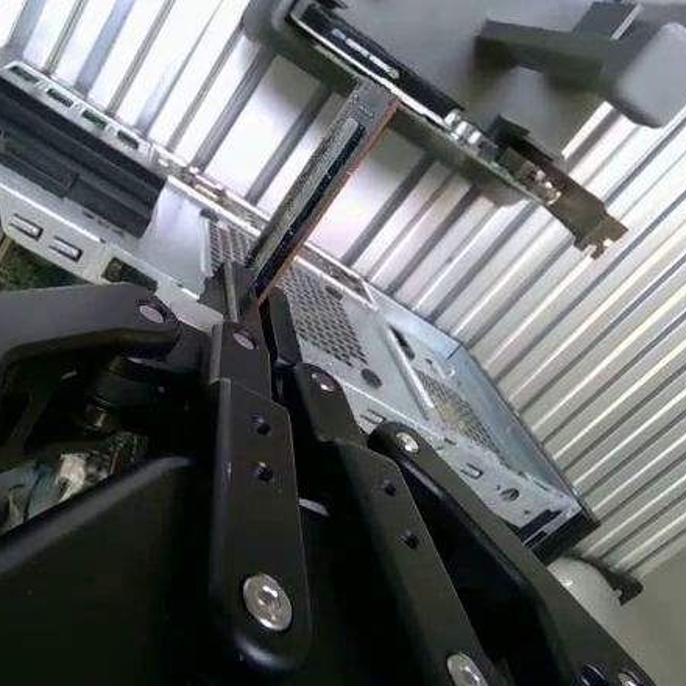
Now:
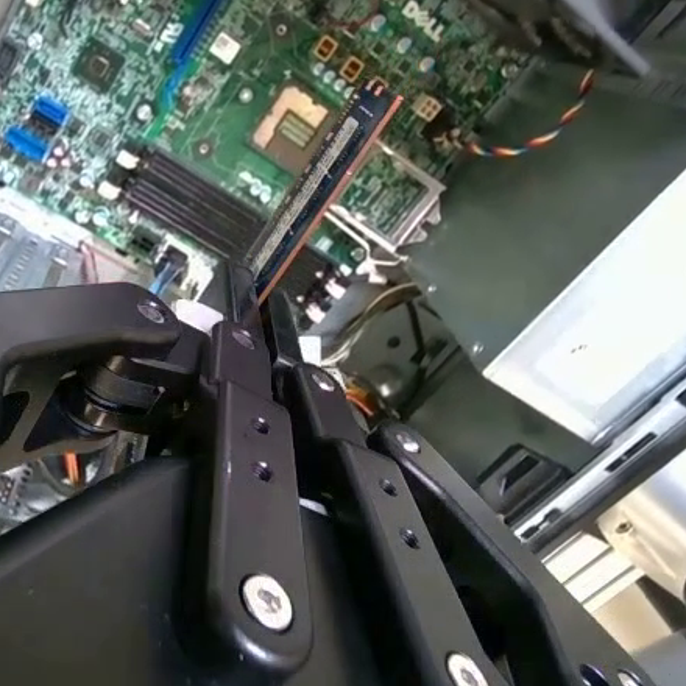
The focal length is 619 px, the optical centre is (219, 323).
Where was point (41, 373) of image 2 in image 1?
on the gripper
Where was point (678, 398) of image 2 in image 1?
hidden
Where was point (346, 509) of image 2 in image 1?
on the gripper
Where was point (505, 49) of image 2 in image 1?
hidden
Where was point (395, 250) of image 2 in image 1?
hidden
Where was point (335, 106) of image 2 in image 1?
hidden
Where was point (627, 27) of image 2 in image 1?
hidden
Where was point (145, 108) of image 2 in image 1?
hidden
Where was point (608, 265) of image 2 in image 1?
hidden
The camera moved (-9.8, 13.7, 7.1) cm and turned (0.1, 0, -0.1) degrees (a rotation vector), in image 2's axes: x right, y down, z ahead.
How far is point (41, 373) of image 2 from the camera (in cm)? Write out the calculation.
In image 1: it moves with the camera, so can't triangulate
Depth by eye ≈ 8.9 cm
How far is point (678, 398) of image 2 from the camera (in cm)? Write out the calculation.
In image 1: hidden, so can't triangulate
Depth by eye ≈ 27.1 cm
